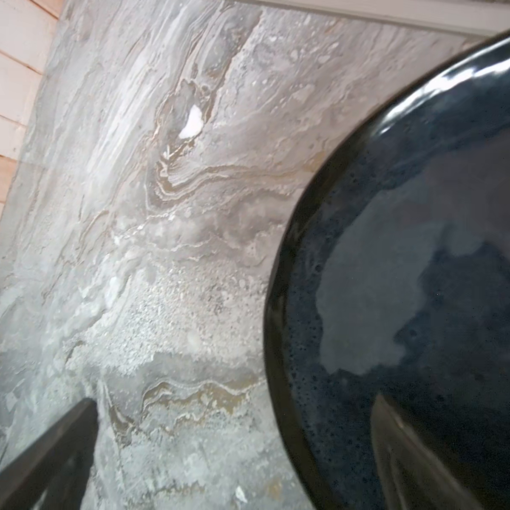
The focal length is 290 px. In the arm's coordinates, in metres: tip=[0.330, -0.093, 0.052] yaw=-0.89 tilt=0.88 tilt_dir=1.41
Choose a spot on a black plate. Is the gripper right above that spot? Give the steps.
Black plate: pixel (485, 287)
Going straight down, the gripper lands at: (272, 391)
Error right in the image ≈ 0.069 m
Error up in the image ≈ 0.038 m
Image right, in the arm's axes = (cos(yaw), sin(yaw)) = (cos(-0.89), sin(-0.89)) = (0.629, -0.777)
Image up, in the arm's axes = (-sin(yaw), cos(yaw)) = (0.777, 0.629)
Move = error right × image right + error up × image up = 0.069 × (0.629, -0.777) + 0.038 × (0.777, 0.629) = (0.073, -0.030) m
New position = tip + move = (0.330, -0.093) + (0.073, -0.030) = (0.403, -0.123) m
Length of the move = √(0.073² + (-0.030)²) = 0.079 m
Lined up (within 0.02 m)? 0.079 ≥ 0.02, so no
